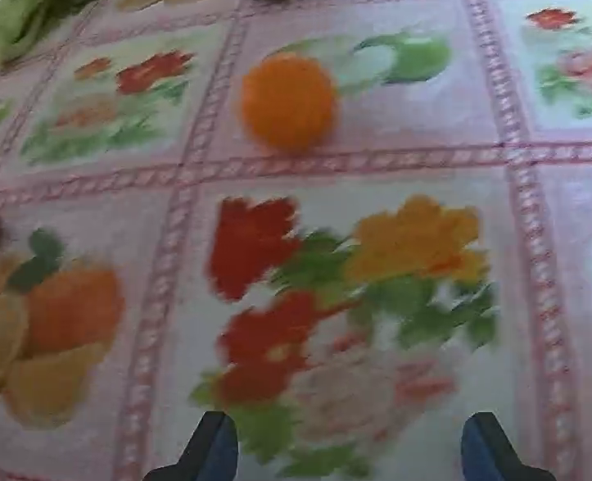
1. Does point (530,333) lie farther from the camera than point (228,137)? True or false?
false
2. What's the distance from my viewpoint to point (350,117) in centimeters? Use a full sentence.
Looking through the camera, point (350,117) is about 19.1 centimetres away.
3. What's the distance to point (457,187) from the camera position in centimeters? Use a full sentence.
Point (457,187) has a depth from the camera of 16.2 centimetres.
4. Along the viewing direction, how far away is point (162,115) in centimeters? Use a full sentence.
Along the camera's viewing axis, point (162,115) is 21.7 centimetres out.
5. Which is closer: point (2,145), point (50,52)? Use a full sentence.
Of point (50,52) and point (2,145), the one nearer the lens is point (2,145).
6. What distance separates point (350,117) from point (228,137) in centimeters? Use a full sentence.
The straight-line distance between point (350,117) and point (228,137) is 4.8 centimetres.
